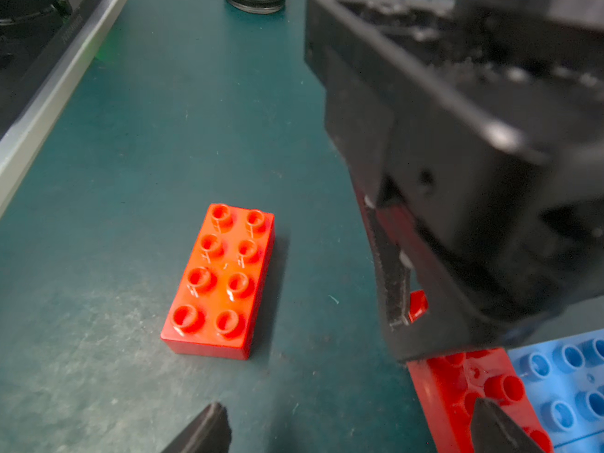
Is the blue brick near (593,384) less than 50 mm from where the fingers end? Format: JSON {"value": false}
